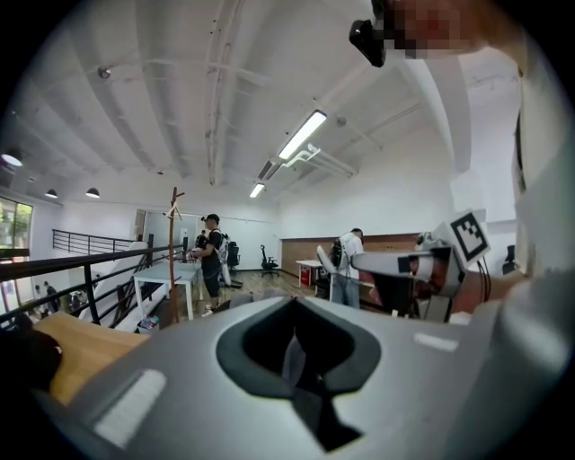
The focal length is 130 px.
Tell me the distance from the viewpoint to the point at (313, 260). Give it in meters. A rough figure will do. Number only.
3.8
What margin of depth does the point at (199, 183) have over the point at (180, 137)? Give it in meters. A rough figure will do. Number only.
2.3
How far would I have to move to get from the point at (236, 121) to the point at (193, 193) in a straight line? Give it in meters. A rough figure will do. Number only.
3.7
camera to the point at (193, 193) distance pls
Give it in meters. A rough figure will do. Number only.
4.5
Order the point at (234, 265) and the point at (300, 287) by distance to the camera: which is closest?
point at (300, 287)
